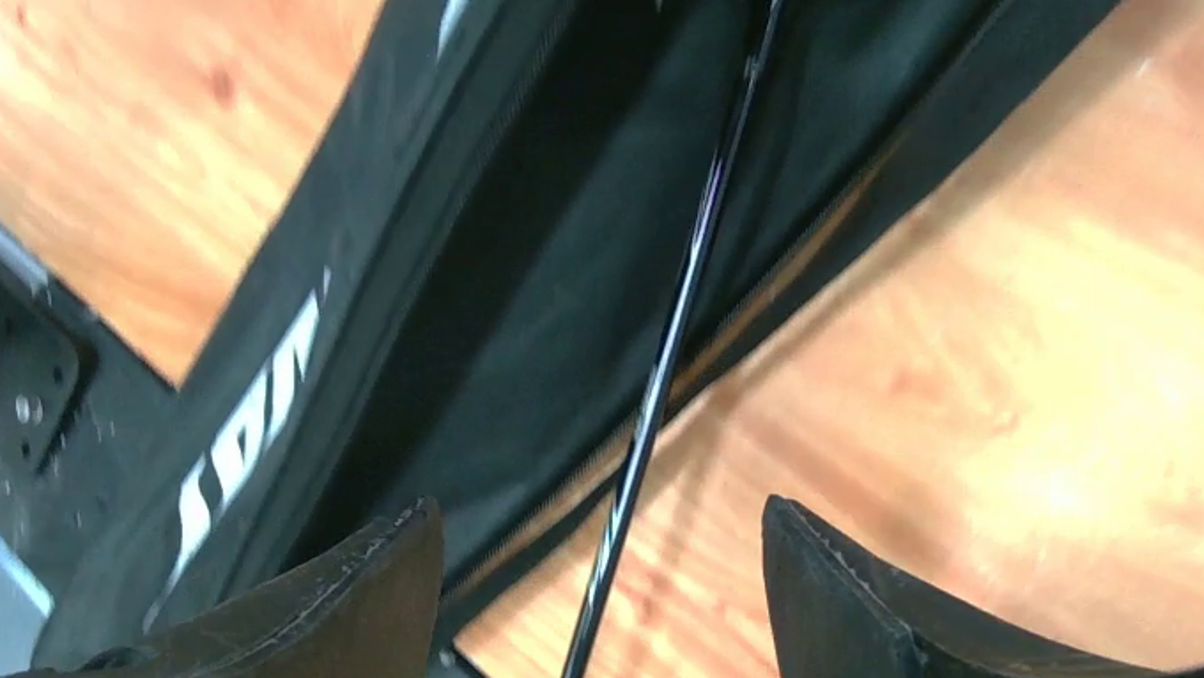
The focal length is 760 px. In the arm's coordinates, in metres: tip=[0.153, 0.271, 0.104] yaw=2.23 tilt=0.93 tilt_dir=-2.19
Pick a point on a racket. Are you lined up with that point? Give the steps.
Racket: at (657, 390)
Where the gripper would land, going straight down: (696, 476)
Gap right in the image: about -0.003 m
Gap up in the image: about 0.027 m
Image right, in the arm's axes = (cos(yaw), sin(yaw)) = (cos(2.23), sin(2.23)) = (-0.612, 0.790)
Image up, in the arm's axes = (-sin(yaw), cos(yaw)) = (-0.790, -0.612)
Move = gap right * image right + gap up * image up = -0.003 * (-0.612, 0.790) + 0.027 * (-0.790, -0.612) = (-0.019, -0.019) m
Target = tip + move = (0.153, 0.271) + (-0.019, -0.019) = (0.134, 0.252) m
Length of the move = sqrt((-0.019)^2 + (-0.019)^2) = 0.027 m
Lined up (within 0.02 m)? 0.027 >= 0.02, so no
